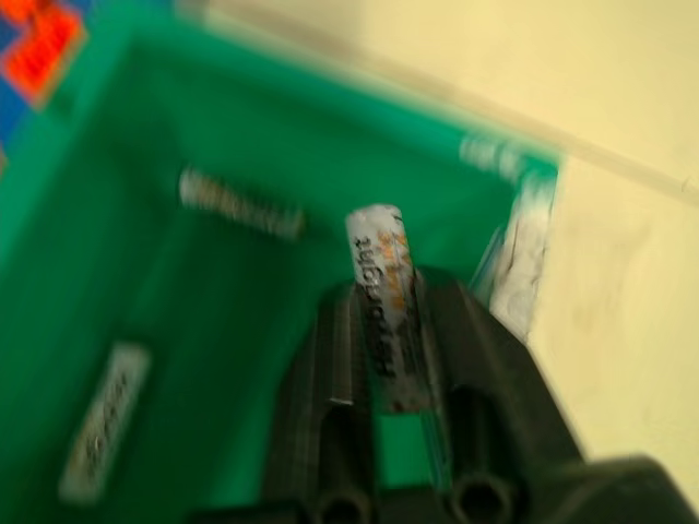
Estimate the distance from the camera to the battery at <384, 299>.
About 97 mm
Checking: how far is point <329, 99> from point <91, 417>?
About 127 mm
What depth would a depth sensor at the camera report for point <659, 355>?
About 207 mm
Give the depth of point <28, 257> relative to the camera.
About 101 mm
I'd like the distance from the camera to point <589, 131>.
About 224 mm
